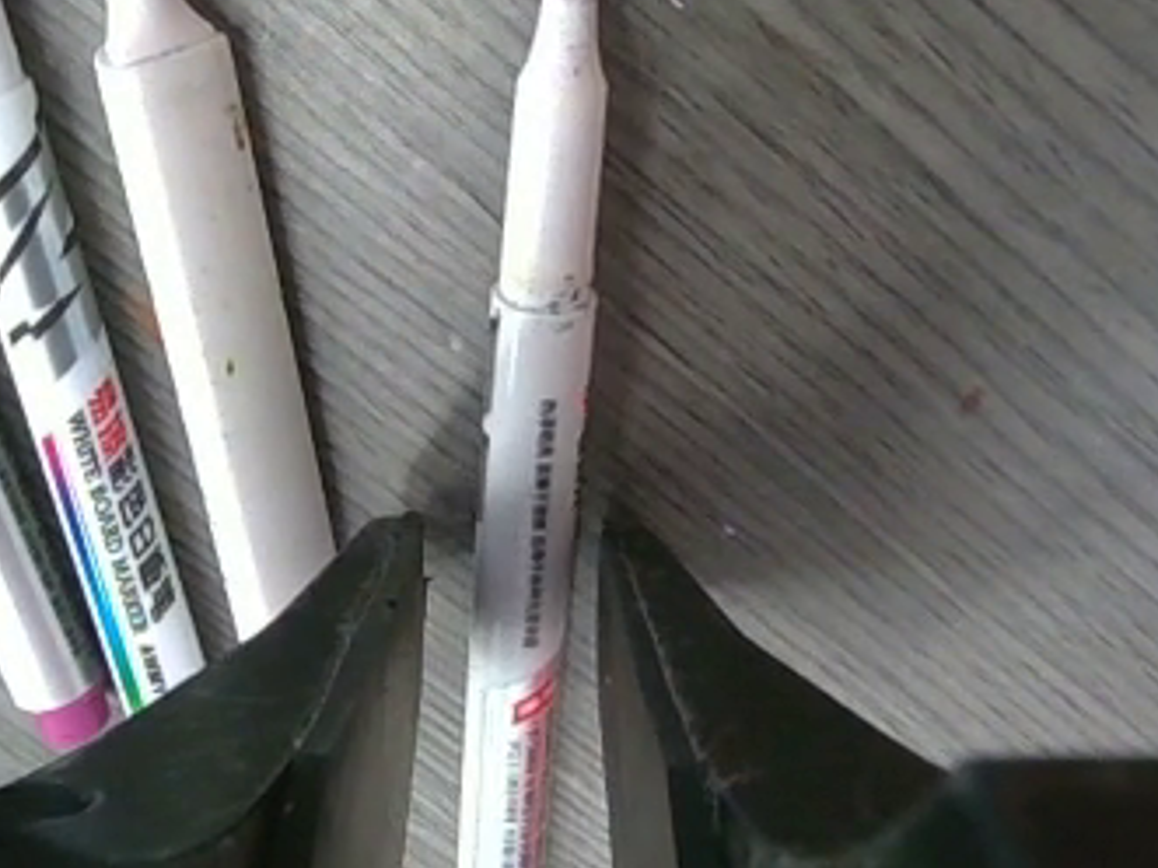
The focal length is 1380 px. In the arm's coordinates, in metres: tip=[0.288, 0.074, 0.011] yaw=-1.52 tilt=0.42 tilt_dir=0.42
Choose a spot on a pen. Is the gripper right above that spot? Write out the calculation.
Pen: at (544, 302)
Going straight down, the gripper lands at: (507, 551)
Offset right in the image ≈ 0.005 m
Offset up in the image ≈ 0.033 m
Image right, in the arm's axes = (cos(yaw), sin(yaw)) = (cos(-1.52), sin(-1.52)) = (0.051, -0.999)
Image up, in the arm's axes = (-sin(yaw), cos(yaw)) = (0.999, 0.051)
Move = offset right × image right + offset up × image up = 0.005 × (0.051, -0.999) + 0.033 × (0.999, 0.051) = (0.033, -0.003) m
New position = tip + move = (0.288, 0.074) + (0.033, -0.003) = (0.321, 0.071) m
Distance to move = √(0.033² + (-0.003)²) = 0.033 m
Lined up (within 0.02 m)? 0.033 ≥ 0.02, so no
